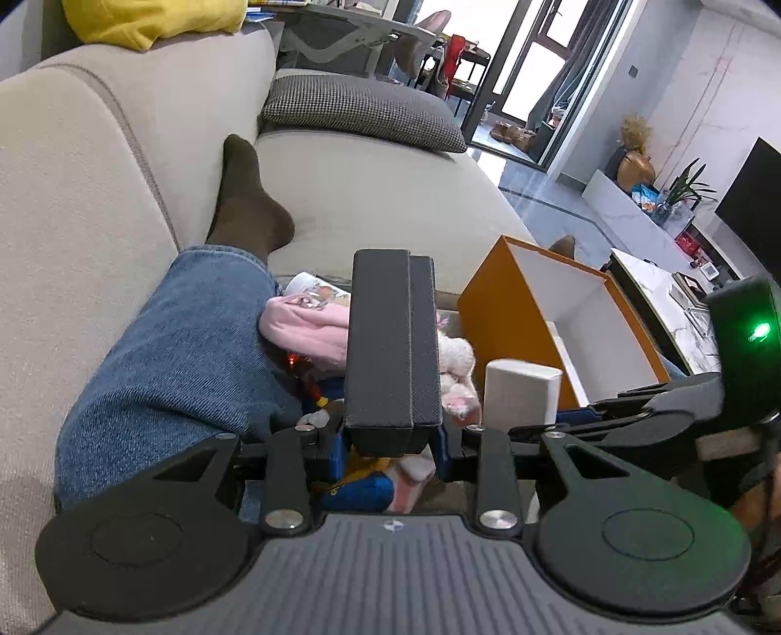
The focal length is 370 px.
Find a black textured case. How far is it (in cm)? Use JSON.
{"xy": [393, 342], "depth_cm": 12.2}
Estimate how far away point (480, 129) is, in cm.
295.0
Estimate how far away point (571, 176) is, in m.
2.591
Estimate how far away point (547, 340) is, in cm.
30.4
